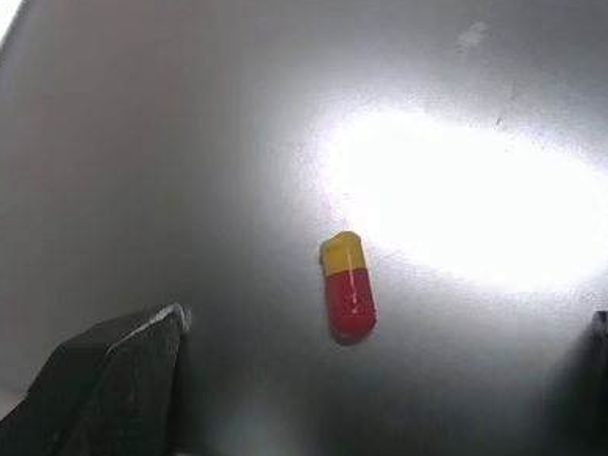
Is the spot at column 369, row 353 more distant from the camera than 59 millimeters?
Yep.
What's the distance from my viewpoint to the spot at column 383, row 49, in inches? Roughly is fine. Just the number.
5
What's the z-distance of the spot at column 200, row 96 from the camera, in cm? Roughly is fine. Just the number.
12
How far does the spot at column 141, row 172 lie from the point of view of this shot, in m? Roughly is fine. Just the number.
0.11
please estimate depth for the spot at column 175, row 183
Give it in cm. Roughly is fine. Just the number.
11
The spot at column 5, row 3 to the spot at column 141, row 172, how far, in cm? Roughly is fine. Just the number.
4
